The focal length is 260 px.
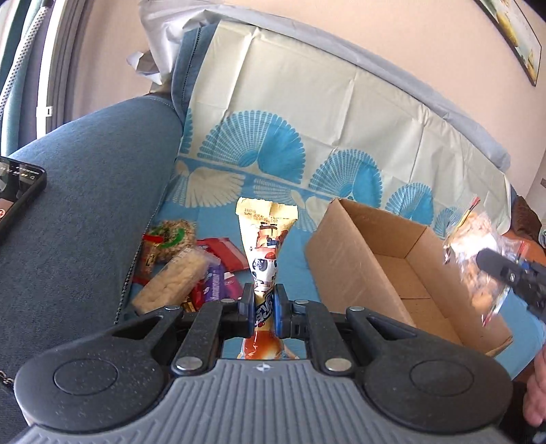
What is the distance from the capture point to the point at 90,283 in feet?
0.495

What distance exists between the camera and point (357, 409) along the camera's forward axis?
4.4cm

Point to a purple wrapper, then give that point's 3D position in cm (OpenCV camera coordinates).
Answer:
(213, 283), at (-6.4, 6.8, 30.1)

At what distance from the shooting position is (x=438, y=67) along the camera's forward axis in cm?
71.0

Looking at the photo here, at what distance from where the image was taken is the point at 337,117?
0.632 metres

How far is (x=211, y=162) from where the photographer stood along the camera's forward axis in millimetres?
585

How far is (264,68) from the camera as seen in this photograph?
550mm

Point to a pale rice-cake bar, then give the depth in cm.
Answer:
[171, 285], 27.2 cm

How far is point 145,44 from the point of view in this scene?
583mm

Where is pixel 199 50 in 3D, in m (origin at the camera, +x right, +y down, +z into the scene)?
(-0.162, -0.433, 0.491)

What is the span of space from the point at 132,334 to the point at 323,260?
377 mm

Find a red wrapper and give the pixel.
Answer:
(224, 253)

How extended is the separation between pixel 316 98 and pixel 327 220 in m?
0.373

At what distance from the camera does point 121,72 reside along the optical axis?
618 millimetres

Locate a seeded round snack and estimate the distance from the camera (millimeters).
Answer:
[172, 236], 361 millimeters

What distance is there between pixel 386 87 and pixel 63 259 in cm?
84.7

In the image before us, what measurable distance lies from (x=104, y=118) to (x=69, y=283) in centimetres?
29.4

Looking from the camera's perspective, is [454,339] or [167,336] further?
[454,339]

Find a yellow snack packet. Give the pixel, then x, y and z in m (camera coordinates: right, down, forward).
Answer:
(267, 253), at (0.001, 0.013, 0.132)

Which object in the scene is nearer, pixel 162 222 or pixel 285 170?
pixel 162 222

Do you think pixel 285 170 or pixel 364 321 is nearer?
pixel 364 321

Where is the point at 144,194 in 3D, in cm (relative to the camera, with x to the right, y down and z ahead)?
(-15.2, -4.2, 29.2)
